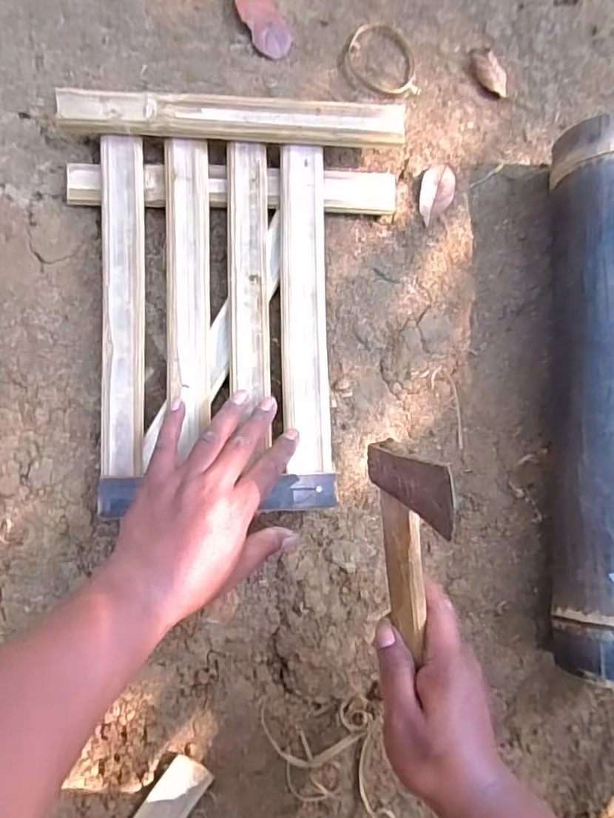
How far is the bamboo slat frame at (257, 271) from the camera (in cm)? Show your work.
Edges: (265, 97), (265, 510)
Actual size ~ 35.2 cm
Size in pixels = 510 - 97 = 413 px
Focal length ~ 550 px
Distance from the camera = focal length * actual size / size in pixels = 550 * 35.2 / 413 = 46.9 cm
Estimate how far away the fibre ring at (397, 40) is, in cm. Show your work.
Edges: (380, 22), (380, 95)
Actual size ~ 7.0 cm
Size in pixels = 95 - 22 = 73 px
Distance from the camera = focal length * actual size / size in pixels = 550 * 7.0 / 73 = 52.7 cm
